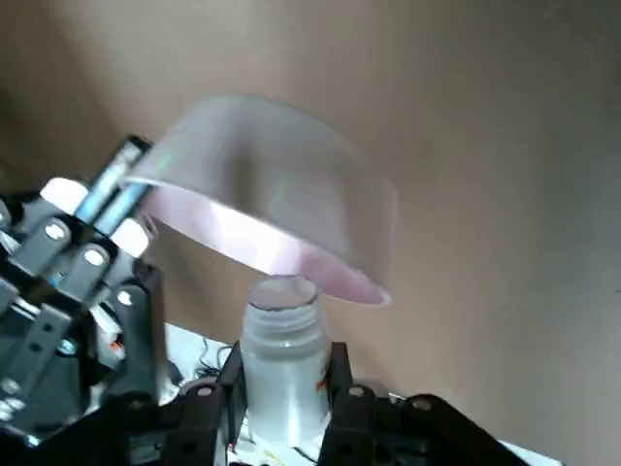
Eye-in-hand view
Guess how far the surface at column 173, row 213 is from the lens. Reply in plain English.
0.163 meters, roughly.

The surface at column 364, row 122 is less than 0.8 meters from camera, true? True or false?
true

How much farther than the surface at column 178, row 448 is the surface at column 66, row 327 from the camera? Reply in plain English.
About 0.042 meters.

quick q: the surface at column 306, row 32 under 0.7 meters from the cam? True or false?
true

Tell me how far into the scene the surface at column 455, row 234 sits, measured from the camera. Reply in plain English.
Maybe 0.362 meters.

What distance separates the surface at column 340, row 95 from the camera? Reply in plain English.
About 0.339 meters from the camera.

